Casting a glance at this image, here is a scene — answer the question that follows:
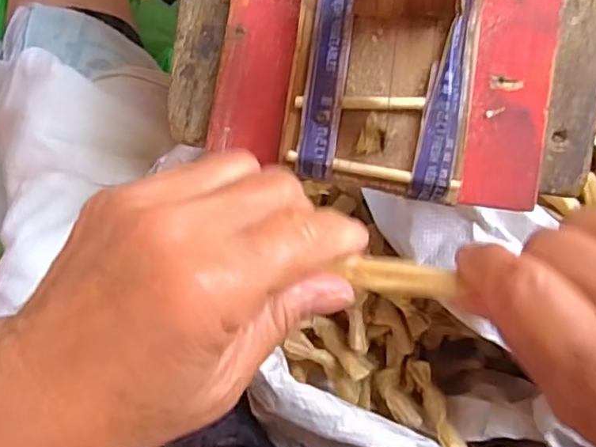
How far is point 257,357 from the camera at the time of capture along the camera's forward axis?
20.6 centimetres

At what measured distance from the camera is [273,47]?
0.295m

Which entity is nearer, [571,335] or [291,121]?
[571,335]

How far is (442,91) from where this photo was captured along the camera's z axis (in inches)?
10.41

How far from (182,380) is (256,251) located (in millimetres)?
42

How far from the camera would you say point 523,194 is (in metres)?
0.288

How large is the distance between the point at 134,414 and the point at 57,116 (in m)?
0.315

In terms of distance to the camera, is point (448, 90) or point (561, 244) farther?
point (448, 90)

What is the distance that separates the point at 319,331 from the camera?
0.472m

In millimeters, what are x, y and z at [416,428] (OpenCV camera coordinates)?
(94, 156, 483)

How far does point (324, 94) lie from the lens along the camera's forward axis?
27.0 centimetres

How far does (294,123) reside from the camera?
276 mm

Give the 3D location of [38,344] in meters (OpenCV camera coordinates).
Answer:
(-0.079, 0.035, 0.190)

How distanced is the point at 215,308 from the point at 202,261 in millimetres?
14

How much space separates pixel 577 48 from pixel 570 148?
0.053 metres

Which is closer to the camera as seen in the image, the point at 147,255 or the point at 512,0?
the point at 147,255

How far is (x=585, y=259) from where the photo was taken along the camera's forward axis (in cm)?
18.9

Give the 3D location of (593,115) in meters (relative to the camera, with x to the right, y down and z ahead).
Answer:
(0.153, -0.056, 0.291)

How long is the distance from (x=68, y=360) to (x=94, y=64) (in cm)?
36.2

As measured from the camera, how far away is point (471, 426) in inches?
18.57

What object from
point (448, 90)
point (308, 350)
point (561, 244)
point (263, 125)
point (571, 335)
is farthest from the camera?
point (308, 350)

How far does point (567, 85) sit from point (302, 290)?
0.607 ft

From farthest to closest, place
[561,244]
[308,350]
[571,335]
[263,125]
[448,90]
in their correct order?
[308,350], [263,125], [448,90], [561,244], [571,335]
